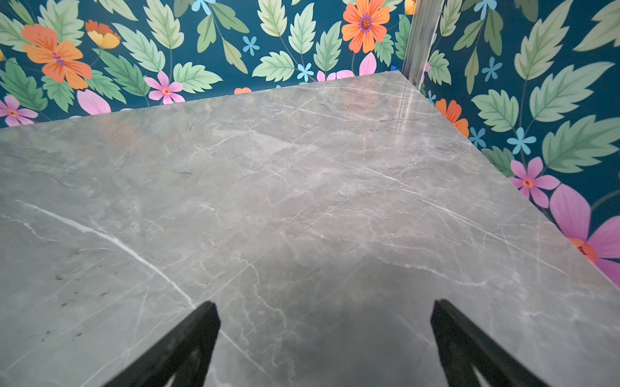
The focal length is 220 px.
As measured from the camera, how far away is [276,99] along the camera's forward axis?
36.7 cm

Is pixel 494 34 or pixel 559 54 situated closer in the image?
pixel 559 54

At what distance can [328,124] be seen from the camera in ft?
1.033

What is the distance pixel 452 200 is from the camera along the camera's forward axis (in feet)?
0.731

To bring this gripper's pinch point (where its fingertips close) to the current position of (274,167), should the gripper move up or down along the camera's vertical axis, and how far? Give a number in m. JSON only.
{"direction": "up", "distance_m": 0.073}

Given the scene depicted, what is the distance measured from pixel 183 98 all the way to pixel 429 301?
483 millimetres

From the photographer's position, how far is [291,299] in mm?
169

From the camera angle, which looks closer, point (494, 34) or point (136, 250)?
point (136, 250)

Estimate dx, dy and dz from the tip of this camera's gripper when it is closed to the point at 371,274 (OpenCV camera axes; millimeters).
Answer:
(40, 17, 85)

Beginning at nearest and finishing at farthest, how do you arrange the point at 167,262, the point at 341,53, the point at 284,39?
the point at 167,262 → the point at 284,39 → the point at 341,53

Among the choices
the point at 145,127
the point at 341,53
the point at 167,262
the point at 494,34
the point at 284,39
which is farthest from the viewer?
the point at 341,53

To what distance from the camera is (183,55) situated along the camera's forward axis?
1.190ft

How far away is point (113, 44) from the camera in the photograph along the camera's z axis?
1.101 ft

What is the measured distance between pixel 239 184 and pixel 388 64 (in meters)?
0.381

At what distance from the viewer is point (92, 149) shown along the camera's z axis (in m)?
0.300

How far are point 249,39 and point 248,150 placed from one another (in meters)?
0.206

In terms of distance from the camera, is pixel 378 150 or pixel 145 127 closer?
pixel 378 150

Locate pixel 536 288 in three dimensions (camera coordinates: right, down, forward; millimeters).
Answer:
(163, 74, 167)

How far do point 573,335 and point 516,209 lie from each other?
0.100m

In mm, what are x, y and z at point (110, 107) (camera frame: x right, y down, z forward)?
(-387, -135, 391)

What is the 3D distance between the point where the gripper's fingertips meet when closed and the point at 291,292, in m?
0.087

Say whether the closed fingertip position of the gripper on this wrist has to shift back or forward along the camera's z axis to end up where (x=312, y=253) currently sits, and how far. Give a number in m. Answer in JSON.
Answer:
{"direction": "forward", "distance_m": 0.098}

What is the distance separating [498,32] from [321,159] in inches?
10.99

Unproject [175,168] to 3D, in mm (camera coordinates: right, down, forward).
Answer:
(-186, -21, 269)

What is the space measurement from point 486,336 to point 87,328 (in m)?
0.254

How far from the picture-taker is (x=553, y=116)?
0.792ft

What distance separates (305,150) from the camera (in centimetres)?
28.2
